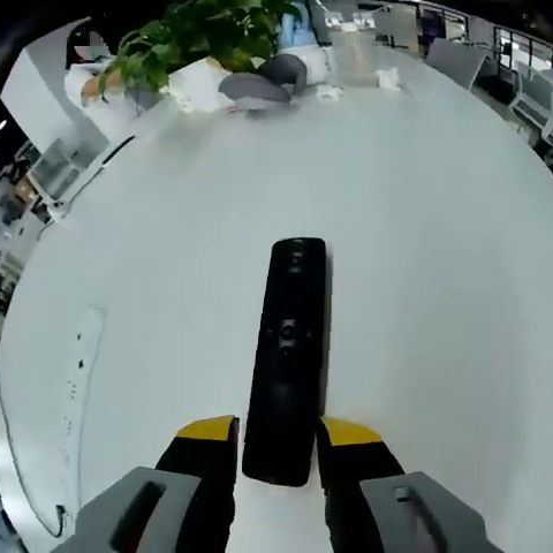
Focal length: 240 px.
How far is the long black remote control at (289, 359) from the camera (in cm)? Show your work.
True size ≈ 3.8 cm
Opposite edges: (255, 355), (322, 364)
Apparent size = √((322 − 255)² + (364 − 355)²) = 68 px
Depth = focal length × true size ÷ apparent size = 240 × 3.8 ÷ 68 = 13.4 cm
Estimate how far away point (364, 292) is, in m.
0.158
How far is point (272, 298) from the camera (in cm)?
15.0
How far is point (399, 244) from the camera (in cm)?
16.7
